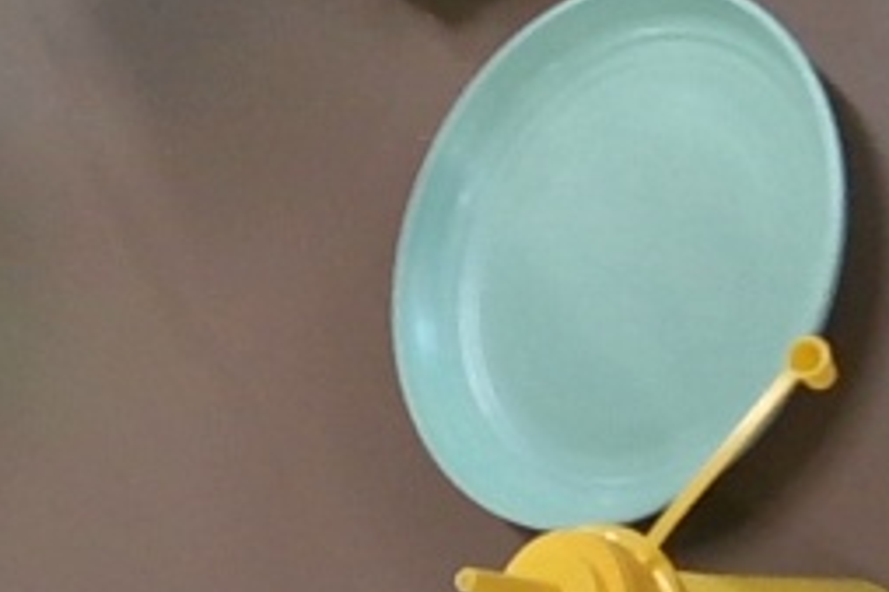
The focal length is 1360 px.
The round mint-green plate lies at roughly 492 mm from the camera.
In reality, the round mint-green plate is 195 mm wide.
